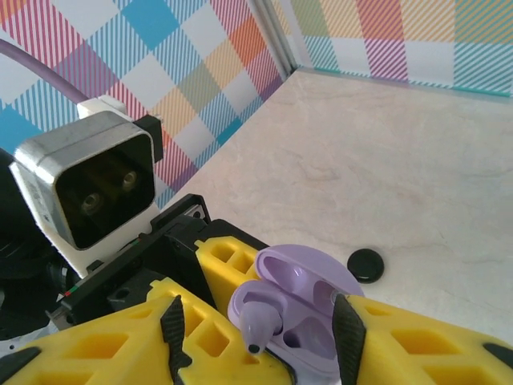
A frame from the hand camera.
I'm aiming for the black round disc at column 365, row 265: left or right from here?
Right, that's it.

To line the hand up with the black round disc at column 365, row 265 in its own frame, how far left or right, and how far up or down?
It's 15.1cm to the right and 20.4cm down in the gripper's frame.

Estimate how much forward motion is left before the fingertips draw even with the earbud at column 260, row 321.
1.2cm along the approach axis.

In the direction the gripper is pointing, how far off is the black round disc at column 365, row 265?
27.4cm from the fingertips.

